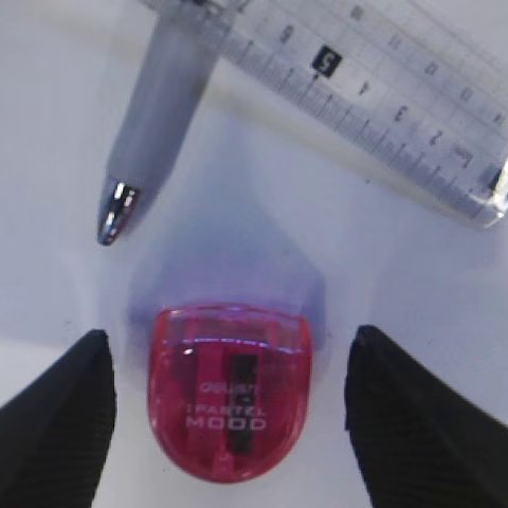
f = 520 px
If you stood in front of the camera looking at it, would the grey pen located at (x=157, y=116) be on your right?
=> Yes.
If someone accidentally deleted half the image and the grey pen located at (x=157, y=116) vanished, which half went, left or right?
=> Left.
